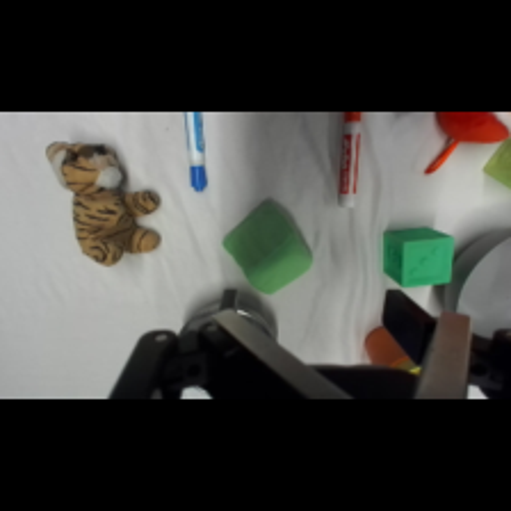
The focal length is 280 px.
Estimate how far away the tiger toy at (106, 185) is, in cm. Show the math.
Real span: about 12.5 cm
Opposite edges: (91, 144), (130, 251)
Span in pixels = sqrt((130 - 91)^2 + (251 - 144)^2) = 114 px
Depth = focal length * real span / span in pixels = 280 * 12.5 / 114 = 30.7 cm
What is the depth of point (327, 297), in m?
0.379
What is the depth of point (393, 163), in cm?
32.6
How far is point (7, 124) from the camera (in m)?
0.318
